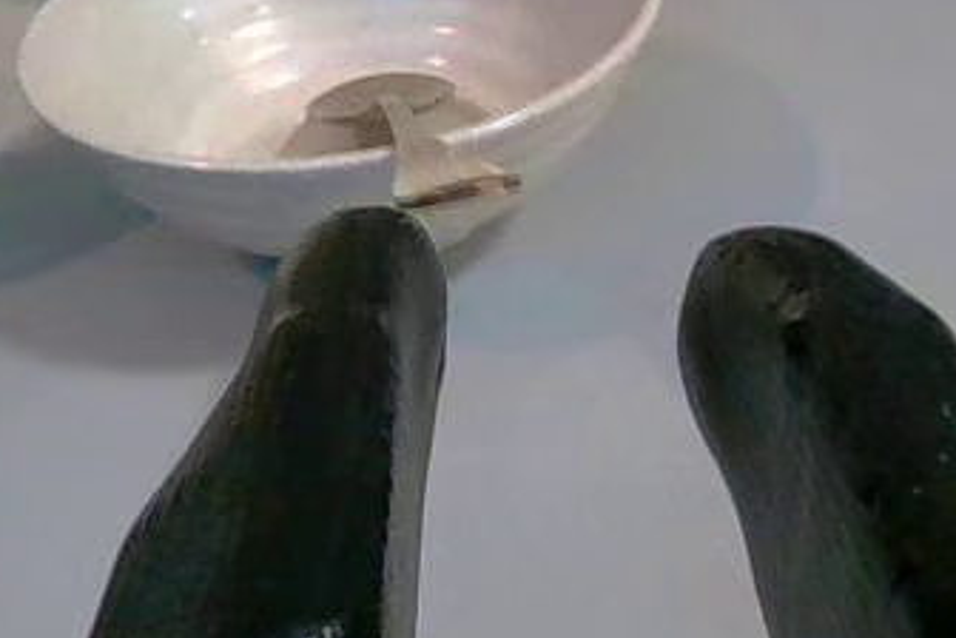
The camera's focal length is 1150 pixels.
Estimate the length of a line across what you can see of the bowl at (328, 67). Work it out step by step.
Physical span ~ 14.6 cm
Opposite edges: (24, 88), (640, 47)
Span in the image = sqrt((640 - 24)**2 + (88 - 47)**2) = 617 px
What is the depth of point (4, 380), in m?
0.272
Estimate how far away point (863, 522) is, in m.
0.065
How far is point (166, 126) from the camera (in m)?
0.315
